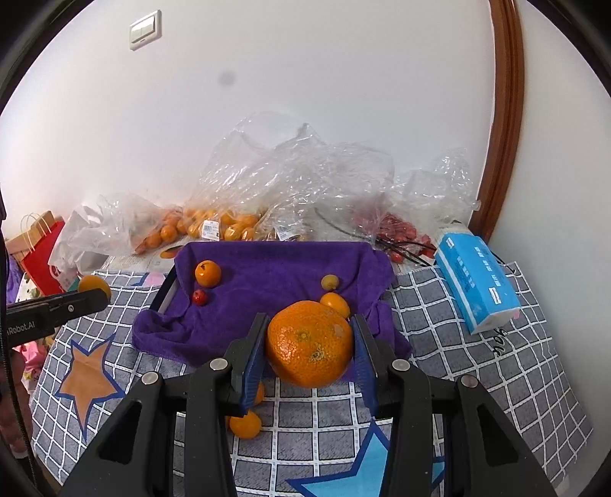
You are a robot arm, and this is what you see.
Weighing the surface at [458, 120] against the surface at [489, 216] for camera distance, the nearer is the surface at [458, 120].
As the crow flies, the surface at [411, 385] to the surface at [370, 117] is forty-seven centimetres.
The actual distance between the surface at [273, 207] and the surface at [489, 216] is close to fifty-three centimetres.
Seen from the camera, of the surface at [411, 385] and the surface at [486, 152] the further one is the surface at [486, 152].
Measured point to point, the surface at [486, 152] and the surface at [458, 120] are twelve centimetres apart.
